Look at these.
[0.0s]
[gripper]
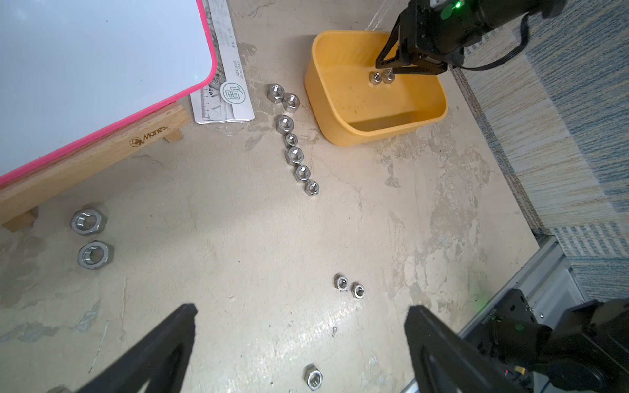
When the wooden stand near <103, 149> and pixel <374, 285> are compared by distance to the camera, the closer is the wooden stand near <103, 149>.
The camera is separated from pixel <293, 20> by 39 centimetres.
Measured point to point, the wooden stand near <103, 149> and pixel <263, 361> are 26 centimetres apart.
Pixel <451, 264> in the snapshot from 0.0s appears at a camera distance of 38 centimetres.
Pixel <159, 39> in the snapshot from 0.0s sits 19 centimetres from the camera.
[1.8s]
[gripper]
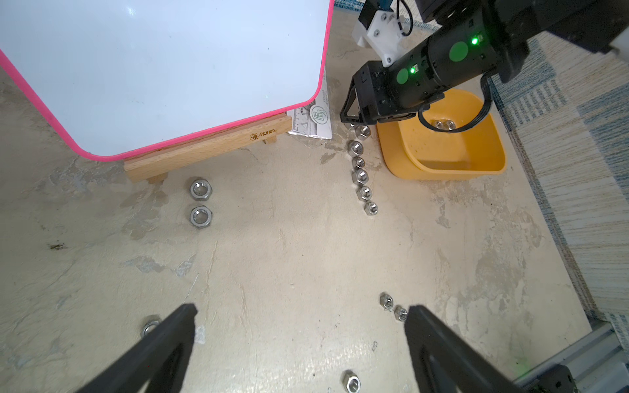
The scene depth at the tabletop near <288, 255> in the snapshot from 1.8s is 29 centimetres.
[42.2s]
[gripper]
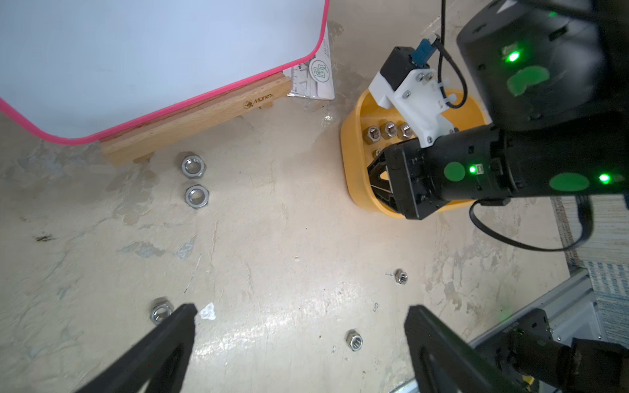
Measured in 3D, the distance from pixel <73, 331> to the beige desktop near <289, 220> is 23 centimetres.
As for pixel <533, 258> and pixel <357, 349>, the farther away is pixel <533, 258>.
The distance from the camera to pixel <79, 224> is 22 centimetres.
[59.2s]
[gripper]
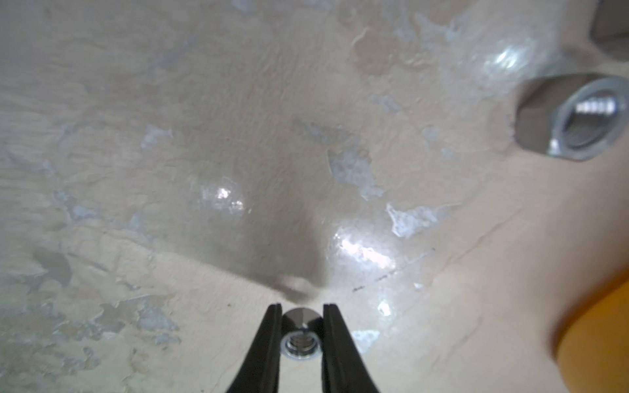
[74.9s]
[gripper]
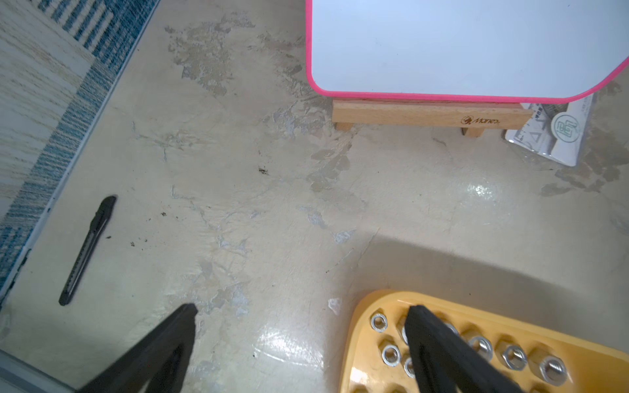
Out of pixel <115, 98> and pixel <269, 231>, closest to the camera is pixel <269, 231>.
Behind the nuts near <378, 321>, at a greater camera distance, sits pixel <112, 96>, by 8 centimetres.
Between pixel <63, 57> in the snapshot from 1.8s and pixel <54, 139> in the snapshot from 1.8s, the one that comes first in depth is pixel <63, 57> in the snapshot from 1.8s.
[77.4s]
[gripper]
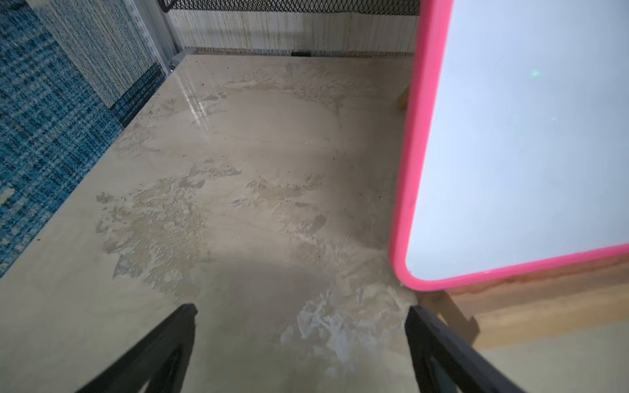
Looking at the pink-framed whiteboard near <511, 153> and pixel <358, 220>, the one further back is pixel <358, 220>.
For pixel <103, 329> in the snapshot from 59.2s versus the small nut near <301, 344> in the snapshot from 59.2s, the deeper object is pixel <103, 329> in the snapshot from 59.2s.
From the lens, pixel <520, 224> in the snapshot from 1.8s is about 47 centimetres away.
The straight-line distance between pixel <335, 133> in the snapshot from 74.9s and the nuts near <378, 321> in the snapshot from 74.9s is 21 centimetres.
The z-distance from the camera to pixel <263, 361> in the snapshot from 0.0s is 25 centimetres.
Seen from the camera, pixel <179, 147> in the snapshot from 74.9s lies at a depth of 29 centimetres.
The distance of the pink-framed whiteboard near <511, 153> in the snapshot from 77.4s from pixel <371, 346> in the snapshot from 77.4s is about 12 centimetres.
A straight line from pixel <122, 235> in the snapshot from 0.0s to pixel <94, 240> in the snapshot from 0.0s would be 2 centimetres long.
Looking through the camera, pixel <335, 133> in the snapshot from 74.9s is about 28 centimetres away.
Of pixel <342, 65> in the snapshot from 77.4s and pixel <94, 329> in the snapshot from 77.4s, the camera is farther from pixel <342, 65> in the snapshot from 77.4s.
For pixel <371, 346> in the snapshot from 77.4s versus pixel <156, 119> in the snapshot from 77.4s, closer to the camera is pixel <371, 346> in the snapshot from 77.4s.
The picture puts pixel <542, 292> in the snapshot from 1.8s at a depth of 43 centimetres.
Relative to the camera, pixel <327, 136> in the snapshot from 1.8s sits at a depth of 36 centimetres.
